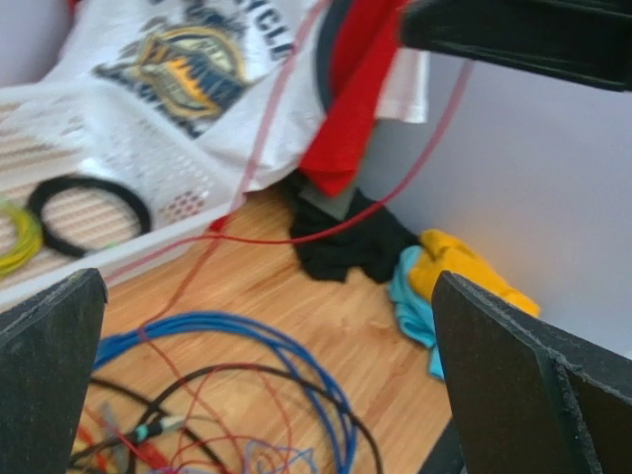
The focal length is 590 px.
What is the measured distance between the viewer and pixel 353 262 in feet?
2.558

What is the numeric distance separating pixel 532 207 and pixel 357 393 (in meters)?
0.351

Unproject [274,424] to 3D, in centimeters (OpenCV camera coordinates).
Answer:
(-4.0, 17.6, 55.8)

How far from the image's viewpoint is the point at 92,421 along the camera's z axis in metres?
0.486

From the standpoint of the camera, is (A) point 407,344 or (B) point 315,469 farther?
(A) point 407,344

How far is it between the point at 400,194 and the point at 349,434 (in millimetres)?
398

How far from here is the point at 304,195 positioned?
2.573 ft

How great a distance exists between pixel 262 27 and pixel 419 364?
43.9 cm

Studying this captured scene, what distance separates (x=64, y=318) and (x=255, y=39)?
0.628 metres

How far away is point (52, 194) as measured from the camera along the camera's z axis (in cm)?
65.0

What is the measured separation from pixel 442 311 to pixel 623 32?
12.8cm

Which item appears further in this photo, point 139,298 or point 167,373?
point 139,298

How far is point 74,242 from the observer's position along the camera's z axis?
618 millimetres

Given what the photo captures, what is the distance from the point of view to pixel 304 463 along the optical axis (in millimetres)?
541

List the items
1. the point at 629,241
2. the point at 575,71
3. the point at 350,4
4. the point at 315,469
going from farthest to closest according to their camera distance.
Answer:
the point at 629,241 > the point at 350,4 > the point at 315,469 > the point at 575,71

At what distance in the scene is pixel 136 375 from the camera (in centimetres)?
53.7

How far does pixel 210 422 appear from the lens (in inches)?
20.92

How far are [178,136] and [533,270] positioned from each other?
50.6cm

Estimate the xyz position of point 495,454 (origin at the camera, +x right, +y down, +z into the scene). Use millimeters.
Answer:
(33, 40, 113)

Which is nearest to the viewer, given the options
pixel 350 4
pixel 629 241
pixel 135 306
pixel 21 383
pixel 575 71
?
pixel 21 383

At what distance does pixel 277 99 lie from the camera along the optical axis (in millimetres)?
705

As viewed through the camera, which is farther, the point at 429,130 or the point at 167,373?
the point at 429,130

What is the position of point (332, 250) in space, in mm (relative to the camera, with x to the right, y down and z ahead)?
(20, 17, 776)
